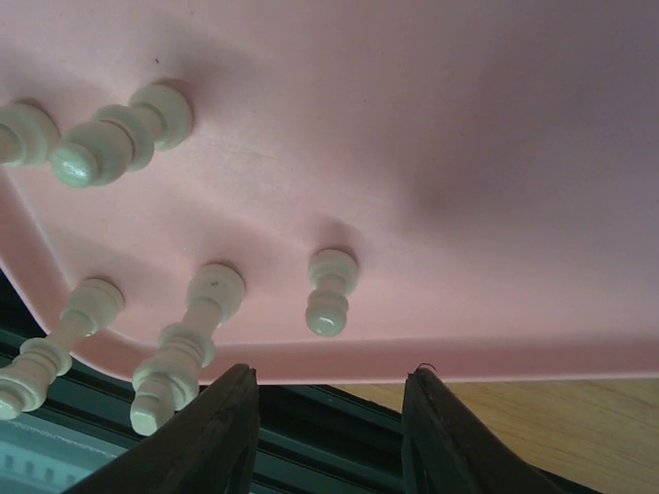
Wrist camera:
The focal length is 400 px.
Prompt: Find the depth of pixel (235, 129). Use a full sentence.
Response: Pixel (235, 129) has a depth from the camera of 11.0 cm.

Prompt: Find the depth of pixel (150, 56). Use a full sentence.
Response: Pixel (150, 56) has a depth from the camera of 10.2 cm.

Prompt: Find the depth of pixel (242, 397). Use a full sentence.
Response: Pixel (242, 397) has a depth from the camera of 8.1 cm.

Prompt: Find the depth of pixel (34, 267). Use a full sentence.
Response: Pixel (34, 267) has a depth from the camera of 13.5 cm.

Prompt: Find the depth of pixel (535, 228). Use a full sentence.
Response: Pixel (535, 228) has a depth from the camera of 11.7 cm.

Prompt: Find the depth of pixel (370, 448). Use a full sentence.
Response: Pixel (370, 448) has a depth from the camera of 19.2 cm.

